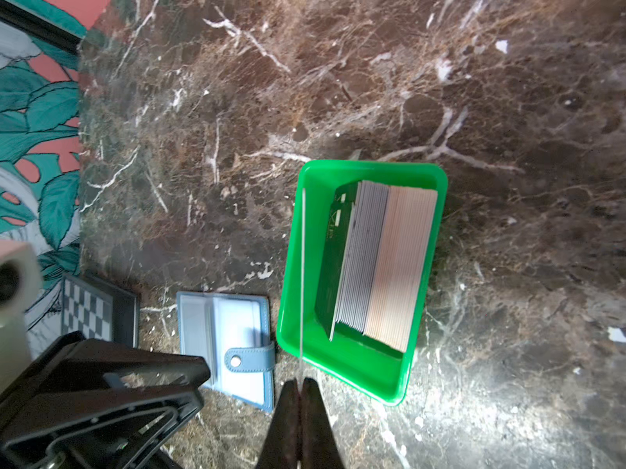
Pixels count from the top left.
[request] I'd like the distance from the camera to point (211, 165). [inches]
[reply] roughly 12.2 in
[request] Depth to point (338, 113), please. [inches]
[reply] roughly 8.7 in
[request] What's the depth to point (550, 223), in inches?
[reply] roughly 6.0 in
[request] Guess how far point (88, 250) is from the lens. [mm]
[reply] roughly 529 mm
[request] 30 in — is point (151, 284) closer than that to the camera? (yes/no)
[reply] yes
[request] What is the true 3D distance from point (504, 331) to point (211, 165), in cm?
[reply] roughly 30.6 cm
